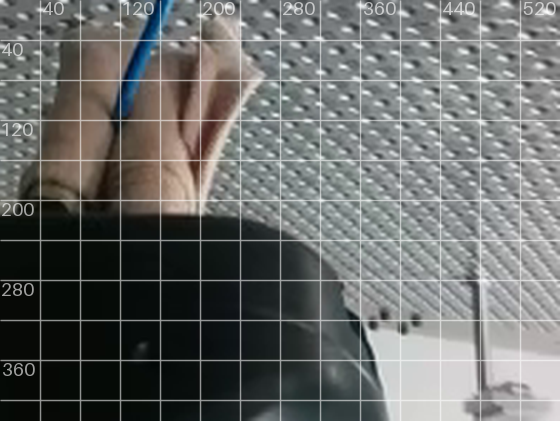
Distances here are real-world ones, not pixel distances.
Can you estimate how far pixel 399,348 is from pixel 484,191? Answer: 77.7 centimeters
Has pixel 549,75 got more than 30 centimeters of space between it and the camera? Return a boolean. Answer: true
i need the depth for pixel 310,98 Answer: 48.4 centimeters
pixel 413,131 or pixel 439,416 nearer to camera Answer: pixel 413,131
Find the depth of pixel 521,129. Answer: 50.8 centimeters
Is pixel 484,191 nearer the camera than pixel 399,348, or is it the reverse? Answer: pixel 484,191
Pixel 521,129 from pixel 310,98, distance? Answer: 12.1 centimeters
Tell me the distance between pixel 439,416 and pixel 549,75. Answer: 93.7 centimeters
